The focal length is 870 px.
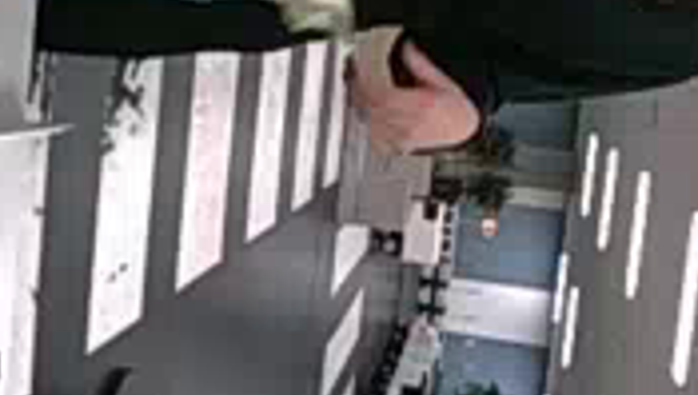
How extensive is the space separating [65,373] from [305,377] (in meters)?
3.874

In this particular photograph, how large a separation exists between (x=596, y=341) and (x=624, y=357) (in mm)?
1841

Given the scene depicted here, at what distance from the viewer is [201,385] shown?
3919mm

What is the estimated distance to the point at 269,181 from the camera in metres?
4.647

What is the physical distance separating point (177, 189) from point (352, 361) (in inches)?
227.82

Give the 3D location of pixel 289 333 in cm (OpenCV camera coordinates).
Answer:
(-38.7, 85.1, 563.4)

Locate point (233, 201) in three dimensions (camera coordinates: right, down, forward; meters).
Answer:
(-0.539, 0.011, 4.030)

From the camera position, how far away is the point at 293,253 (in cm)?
551.0

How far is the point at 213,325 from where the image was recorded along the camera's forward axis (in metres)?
3.971

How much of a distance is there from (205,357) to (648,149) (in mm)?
6365

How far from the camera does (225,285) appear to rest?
4.072m

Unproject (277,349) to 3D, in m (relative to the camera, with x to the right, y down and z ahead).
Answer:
(-0.438, 0.901, 5.338)

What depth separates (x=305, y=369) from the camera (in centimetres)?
630.7

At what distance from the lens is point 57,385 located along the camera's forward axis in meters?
2.559

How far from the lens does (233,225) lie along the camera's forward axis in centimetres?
408.6

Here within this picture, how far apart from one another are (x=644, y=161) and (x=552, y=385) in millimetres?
5877

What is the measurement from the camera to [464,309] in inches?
640.52

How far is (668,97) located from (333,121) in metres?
3.678
